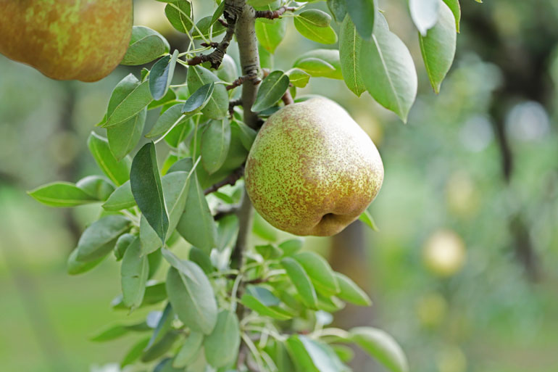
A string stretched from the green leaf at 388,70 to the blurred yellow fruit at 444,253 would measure 51 inches.
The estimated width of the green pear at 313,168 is 3 inches.
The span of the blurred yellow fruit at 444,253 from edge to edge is 3 inches.
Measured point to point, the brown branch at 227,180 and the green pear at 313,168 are 4 inches apart.
